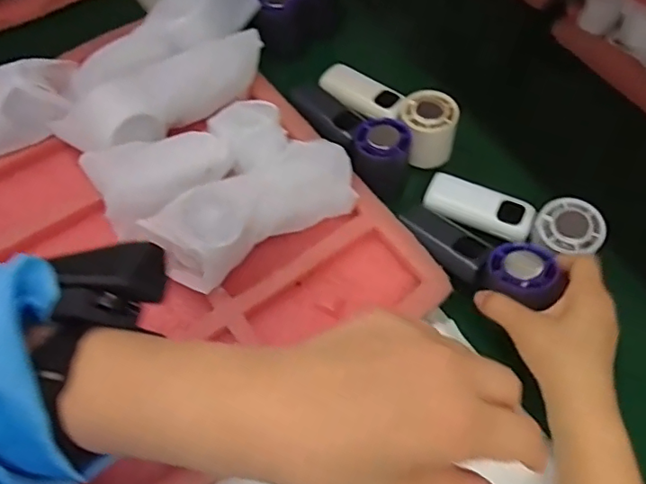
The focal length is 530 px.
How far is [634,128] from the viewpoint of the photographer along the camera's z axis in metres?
0.692

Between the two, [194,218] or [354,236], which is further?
[354,236]

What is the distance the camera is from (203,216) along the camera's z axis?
41.6cm

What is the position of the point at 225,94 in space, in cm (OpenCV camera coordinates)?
(-9.5, -14.4, 51.8)

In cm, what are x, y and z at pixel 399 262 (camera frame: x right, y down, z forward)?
(6.7, 1.8, 46.7)

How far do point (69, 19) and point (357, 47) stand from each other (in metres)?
0.567

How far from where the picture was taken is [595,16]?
602mm

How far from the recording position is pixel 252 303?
43.9cm

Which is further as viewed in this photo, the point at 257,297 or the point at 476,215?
the point at 476,215

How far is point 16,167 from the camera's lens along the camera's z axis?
0.497m

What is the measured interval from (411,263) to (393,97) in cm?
18.5

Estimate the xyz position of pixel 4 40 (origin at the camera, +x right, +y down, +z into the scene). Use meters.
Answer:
(-0.362, -0.230, 0.605)

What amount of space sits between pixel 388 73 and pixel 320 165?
0.686 m

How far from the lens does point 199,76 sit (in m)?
0.488

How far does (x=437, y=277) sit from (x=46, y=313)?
12.13 inches

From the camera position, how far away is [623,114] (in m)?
0.697

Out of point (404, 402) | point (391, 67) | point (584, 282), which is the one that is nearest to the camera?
point (404, 402)

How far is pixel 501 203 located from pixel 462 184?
41 millimetres

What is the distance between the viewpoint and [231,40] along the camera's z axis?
1.662 feet

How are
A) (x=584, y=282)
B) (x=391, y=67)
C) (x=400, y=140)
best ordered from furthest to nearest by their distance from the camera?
(x=391, y=67)
(x=400, y=140)
(x=584, y=282)

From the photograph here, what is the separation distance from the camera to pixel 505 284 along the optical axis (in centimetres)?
40.4

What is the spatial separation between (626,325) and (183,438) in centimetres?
61.8
